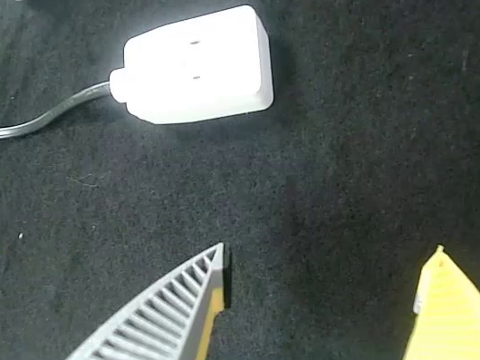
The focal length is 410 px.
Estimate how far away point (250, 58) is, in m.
0.112
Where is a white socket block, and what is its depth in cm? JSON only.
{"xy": [196, 66], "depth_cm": 11.6}
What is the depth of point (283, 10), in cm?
12.9
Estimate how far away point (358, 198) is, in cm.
11.7
